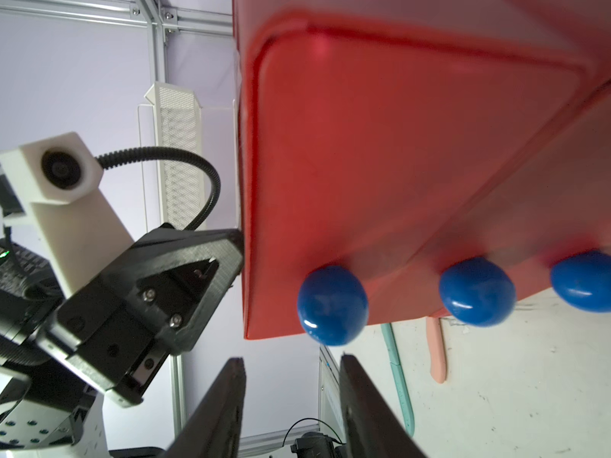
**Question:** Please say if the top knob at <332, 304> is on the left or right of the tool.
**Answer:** Should be right.

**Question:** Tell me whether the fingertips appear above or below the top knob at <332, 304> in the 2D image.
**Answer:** In the 2D image, the fingertips are below the top knob at <332, 304>.

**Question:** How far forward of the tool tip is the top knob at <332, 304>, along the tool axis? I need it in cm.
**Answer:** 1.6 centimeters more.

